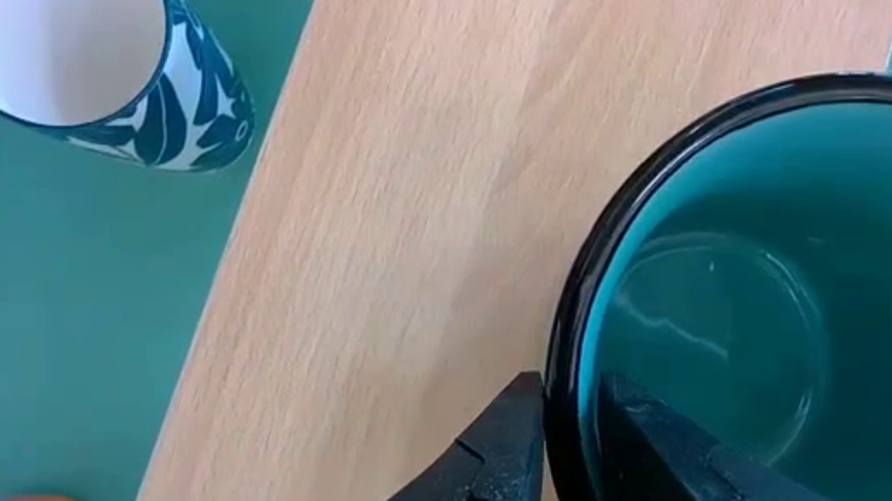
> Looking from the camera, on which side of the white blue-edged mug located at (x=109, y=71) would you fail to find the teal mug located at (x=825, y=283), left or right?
Left
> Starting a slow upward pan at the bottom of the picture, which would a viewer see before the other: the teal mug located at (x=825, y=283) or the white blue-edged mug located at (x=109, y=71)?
The teal mug
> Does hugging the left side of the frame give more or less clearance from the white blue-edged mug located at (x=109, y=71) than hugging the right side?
Less
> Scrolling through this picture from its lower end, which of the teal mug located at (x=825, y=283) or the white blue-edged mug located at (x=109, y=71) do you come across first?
The teal mug
